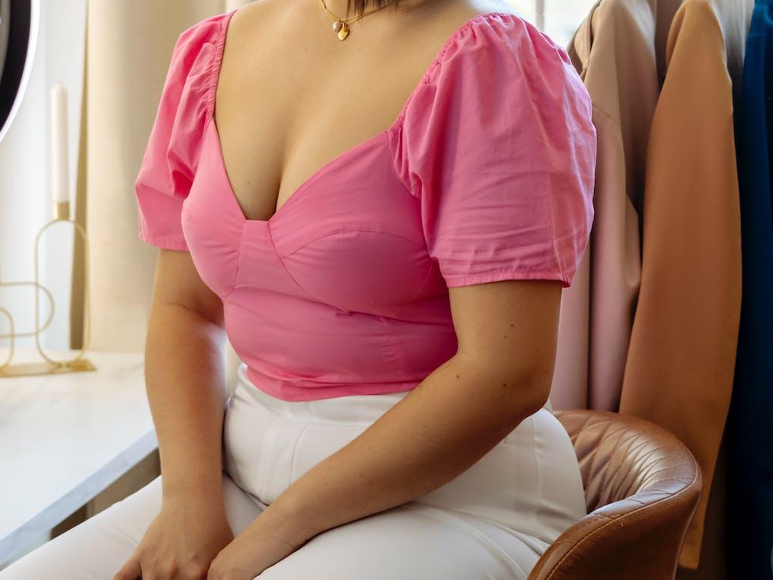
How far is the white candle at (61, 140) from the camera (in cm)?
185.0
